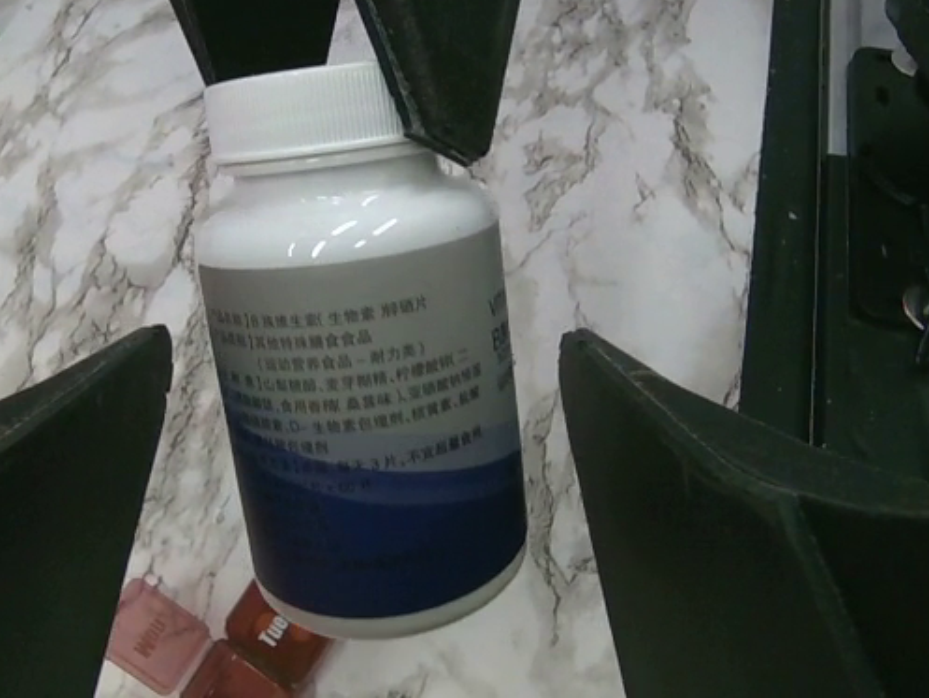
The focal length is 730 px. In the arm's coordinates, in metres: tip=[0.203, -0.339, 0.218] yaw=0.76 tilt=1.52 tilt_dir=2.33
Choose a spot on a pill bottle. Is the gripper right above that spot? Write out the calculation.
Pill bottle: at (354, 287)
Spot straight below the gripper: (362, 350)
Error right in the picture ≈ 0.006 m
Error up in the picture ≈ -0.018 m, after correcting for the viewing angle (in raw pixels, the point is above the landing spot)
Picture right, in the arm's axes = (cos(yaw), sin(yaw)) = (cos(0.76), sin(0.76)) = (0.725, 0.689)
Picture up, in the arm's axes = (-sin(yaw), cos(yaw)) = (-0.689, 0.725)
Move = error right × picture right + error up × picture up = 0.006 × (0.725, 0.689) + (-0.018) × (-0.689, 0.725) = (0.017, -0.009) m
New position = tip + move = (0.203, -0.339) + (0.017, -0.009) = (0.220, -0.348) m
Length of the move = √(0.017² + (-0.009)²) = 0.019 m
Lined up (within 0.02 m)? 0.019 < 0.02, so yes
